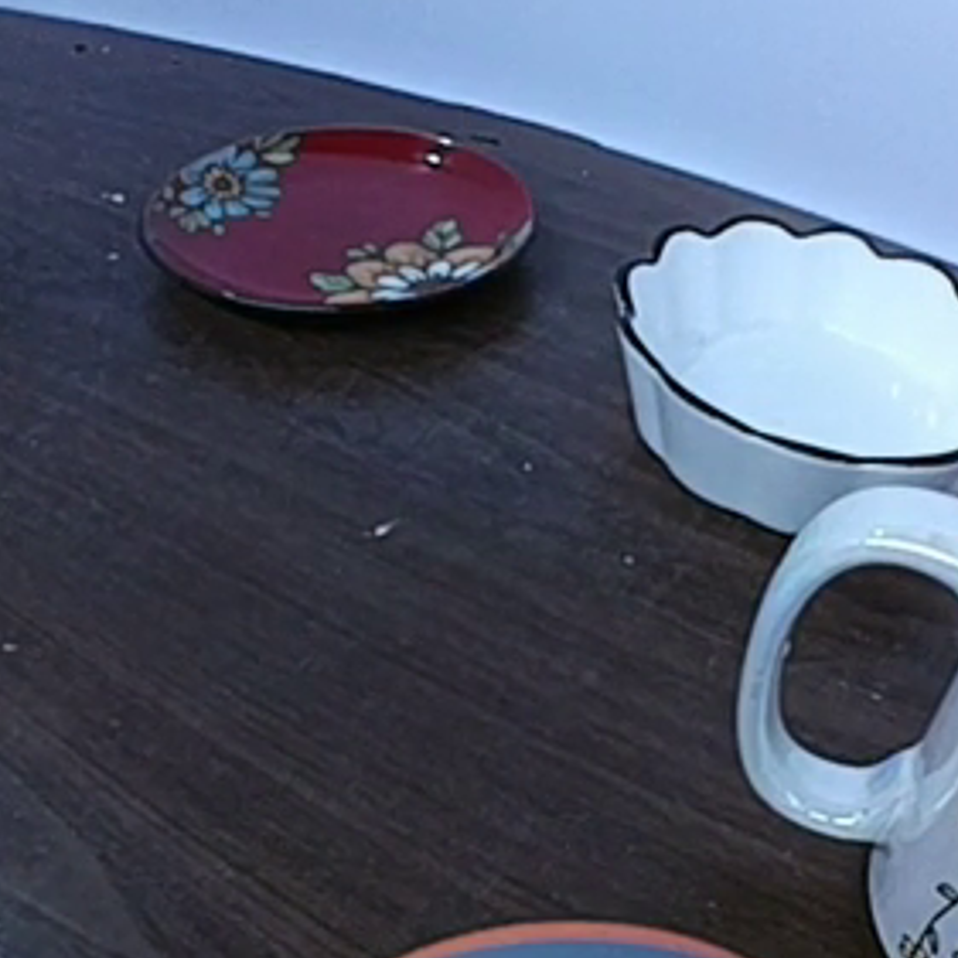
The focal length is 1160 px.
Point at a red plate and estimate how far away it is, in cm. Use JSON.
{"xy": [332, 219], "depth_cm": 45.8}
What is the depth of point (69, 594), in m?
0.308
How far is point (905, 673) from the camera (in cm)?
31.4
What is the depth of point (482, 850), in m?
0.264
